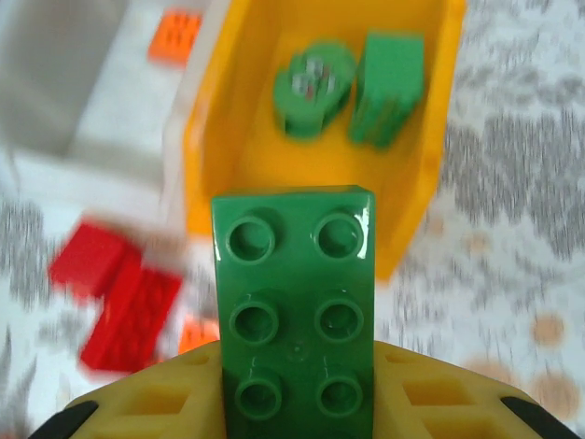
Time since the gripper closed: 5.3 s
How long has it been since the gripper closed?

It has been 5.3 seconds since the gripper closed.

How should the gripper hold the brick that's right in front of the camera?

Grip it firmly by its two flat opposite sides so it doesn't slip.

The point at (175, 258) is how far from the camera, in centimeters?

23.9cm

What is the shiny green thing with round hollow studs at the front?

It is a green plastic toy building brick.

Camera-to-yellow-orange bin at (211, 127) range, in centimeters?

17.9cm

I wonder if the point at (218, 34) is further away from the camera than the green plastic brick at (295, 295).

yes

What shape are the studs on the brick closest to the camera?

Round, with hollow centres

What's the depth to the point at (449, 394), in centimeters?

7.1cm

